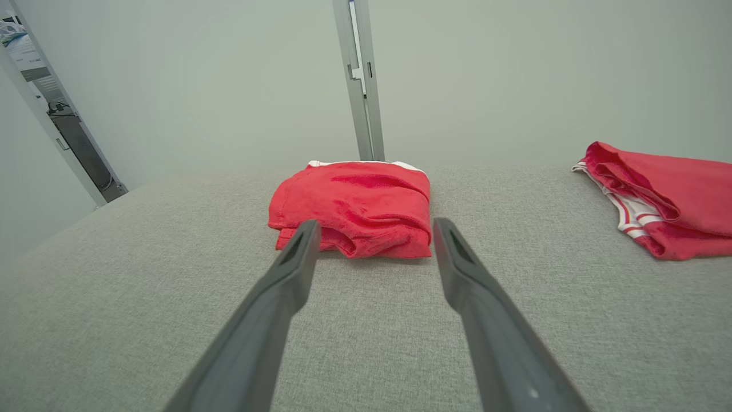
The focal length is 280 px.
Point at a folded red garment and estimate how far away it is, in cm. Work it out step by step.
Location: (354, 201)
Endpoints: (268, 209), (429, 210)
Span in the image = sqrt((429 - 268)^2 + (210 - 209)^2) = 161 px
True span ≈ 16.7 cm
Depth = focal length * true span / span in the image = 280 * 16.7 / 161 = 29.0 cm
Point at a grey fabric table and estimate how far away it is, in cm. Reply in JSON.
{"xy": [115, 298], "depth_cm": 28.9}
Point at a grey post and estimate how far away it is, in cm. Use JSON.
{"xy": [355, 83], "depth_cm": 72.6}
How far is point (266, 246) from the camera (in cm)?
31.6
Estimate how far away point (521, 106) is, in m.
0.67
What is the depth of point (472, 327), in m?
0.07
